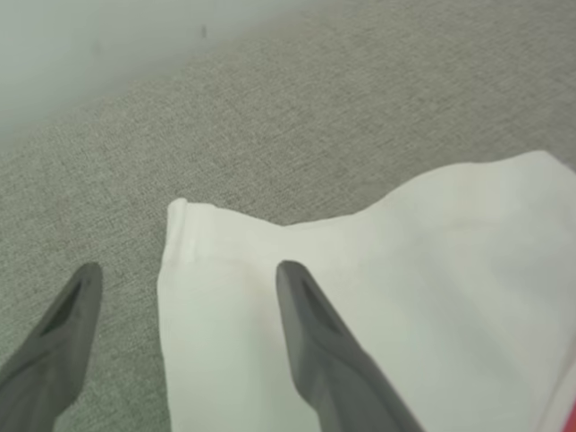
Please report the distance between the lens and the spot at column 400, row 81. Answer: 0.203 metres
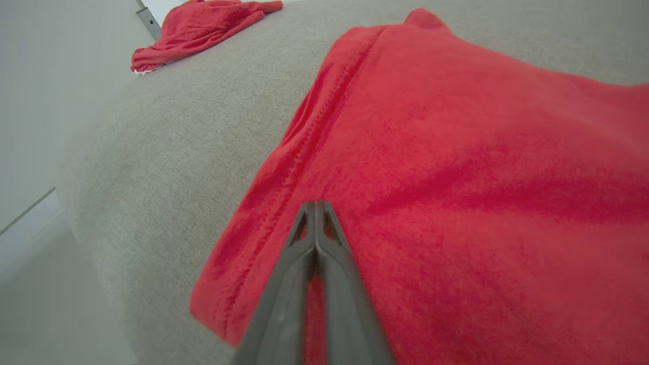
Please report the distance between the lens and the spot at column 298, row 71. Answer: 0.207 metres
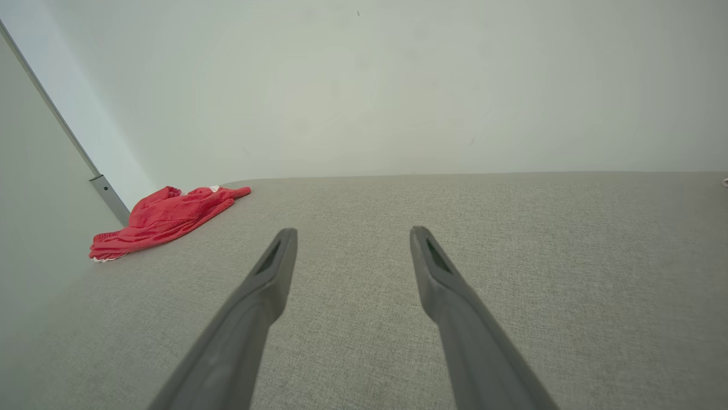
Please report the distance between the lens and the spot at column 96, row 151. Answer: 0.946 metres
